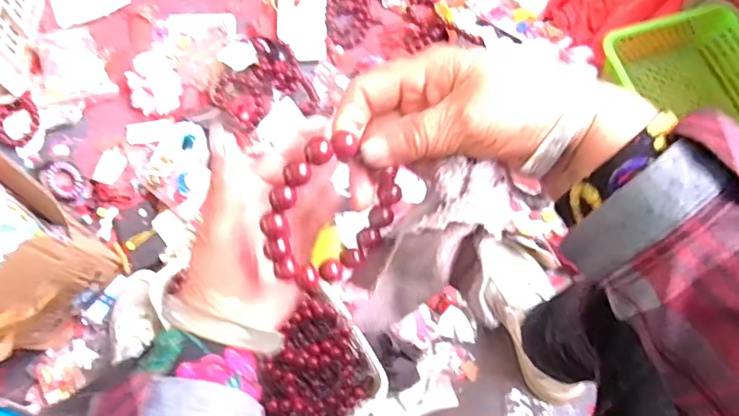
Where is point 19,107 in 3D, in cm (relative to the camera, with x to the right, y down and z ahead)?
(-56.7, -16.3, 83.9)

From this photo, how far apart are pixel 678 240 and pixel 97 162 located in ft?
2.659

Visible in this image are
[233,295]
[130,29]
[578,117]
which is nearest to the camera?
[578,117]

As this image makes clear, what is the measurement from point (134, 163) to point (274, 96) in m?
0.240

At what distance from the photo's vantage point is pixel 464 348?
77.3 cm

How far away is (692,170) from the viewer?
0.263 m

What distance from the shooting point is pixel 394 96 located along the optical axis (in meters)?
0.285

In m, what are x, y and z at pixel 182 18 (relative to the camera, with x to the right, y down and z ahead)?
(-0.330, -0.333, 0.935)

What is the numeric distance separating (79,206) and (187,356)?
2.062 feet

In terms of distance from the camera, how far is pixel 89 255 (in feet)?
2.142

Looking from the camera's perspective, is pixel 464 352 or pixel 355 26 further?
pixel 355 26

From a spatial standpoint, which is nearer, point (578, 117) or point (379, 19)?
point (578, 117)

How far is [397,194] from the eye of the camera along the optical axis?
0.999ft

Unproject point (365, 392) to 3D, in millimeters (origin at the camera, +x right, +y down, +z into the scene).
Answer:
(-8, 231, 679)

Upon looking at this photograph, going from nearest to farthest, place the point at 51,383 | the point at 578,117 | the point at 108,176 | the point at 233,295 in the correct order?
the point at 578,117
the point at 233,295
the point at 51,383
the point at 108,176

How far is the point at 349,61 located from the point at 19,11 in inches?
21.91

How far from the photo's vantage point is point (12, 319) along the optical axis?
560 millimetres

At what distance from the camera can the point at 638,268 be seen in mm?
281

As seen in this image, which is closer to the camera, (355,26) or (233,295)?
(233,295)

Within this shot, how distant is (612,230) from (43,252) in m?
0.546

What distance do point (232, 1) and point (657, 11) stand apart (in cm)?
74.0

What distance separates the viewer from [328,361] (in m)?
0.654

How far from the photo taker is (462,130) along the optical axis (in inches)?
10.50
